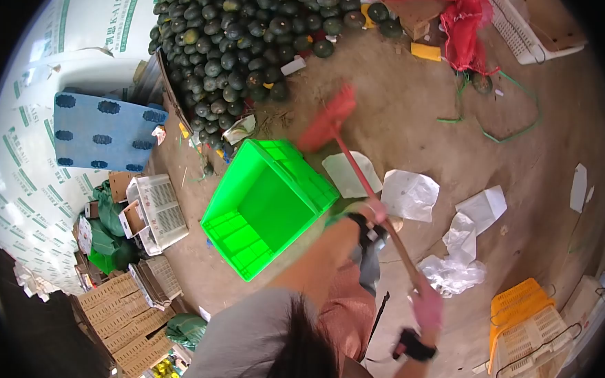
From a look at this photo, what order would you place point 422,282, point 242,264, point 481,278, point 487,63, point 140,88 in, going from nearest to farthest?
point 422,282 → point 487,63 → point 481,278 → point 242,264 → point 140,88

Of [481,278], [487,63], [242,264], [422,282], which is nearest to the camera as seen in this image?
[422,282]

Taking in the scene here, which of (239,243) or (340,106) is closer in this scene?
(340,106)

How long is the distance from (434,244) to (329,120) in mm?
755

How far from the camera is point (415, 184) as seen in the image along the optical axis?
0.823m

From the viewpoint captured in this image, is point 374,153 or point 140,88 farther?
point 140,88

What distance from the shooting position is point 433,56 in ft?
2.047

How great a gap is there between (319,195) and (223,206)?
1.765 ft

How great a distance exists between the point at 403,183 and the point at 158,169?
196.6 centimetres

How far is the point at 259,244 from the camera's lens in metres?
1.201

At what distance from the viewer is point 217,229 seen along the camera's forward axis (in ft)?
3.560

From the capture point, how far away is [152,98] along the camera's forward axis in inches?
55.62

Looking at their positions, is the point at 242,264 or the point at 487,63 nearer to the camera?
the point at 487,63

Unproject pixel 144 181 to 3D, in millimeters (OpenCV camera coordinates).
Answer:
(-1203, -73, 1277)

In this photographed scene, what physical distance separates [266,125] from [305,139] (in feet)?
0.807

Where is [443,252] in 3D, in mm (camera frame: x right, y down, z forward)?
(668, 293, 802)

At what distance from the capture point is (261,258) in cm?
112.4

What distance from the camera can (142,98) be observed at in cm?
137.9

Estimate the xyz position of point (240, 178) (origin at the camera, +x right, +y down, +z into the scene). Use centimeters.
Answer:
(-28.9, -5.2, 95.1)

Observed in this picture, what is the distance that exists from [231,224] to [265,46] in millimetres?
1002

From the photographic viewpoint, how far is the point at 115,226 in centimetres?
184.0

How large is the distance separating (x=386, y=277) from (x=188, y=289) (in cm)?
194.2

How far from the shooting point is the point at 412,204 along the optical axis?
834 millimetres
